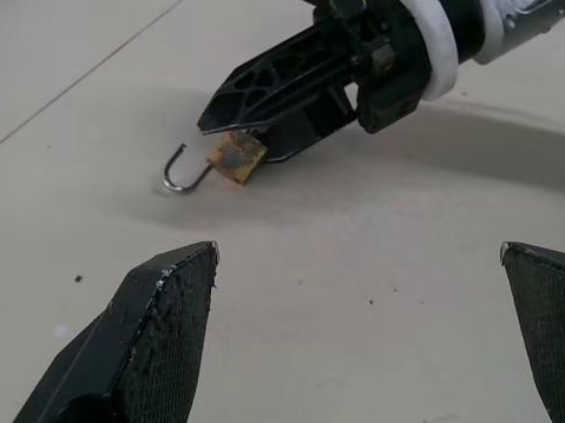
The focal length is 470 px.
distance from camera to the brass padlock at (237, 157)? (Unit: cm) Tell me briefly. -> Along the camera's viewing axis, the brass padlock at (237, 157) is 23.6 cm out.
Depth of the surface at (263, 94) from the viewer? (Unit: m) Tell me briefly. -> The surface at (263, 94) appears at a camera distance of 0.208 m.
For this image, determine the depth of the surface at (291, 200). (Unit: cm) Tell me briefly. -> The surface at (291, 200) appears at a camera distance of 22.9 cm.
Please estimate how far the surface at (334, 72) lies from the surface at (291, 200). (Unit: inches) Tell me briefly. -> The surface at (334, 72) and the surface at (291, 200) sit about 2.5 in from each other.
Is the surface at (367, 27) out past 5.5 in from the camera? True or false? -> True
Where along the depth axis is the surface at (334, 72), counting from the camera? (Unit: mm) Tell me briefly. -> The surface at (334, 72) is at a depth of 206 mm.
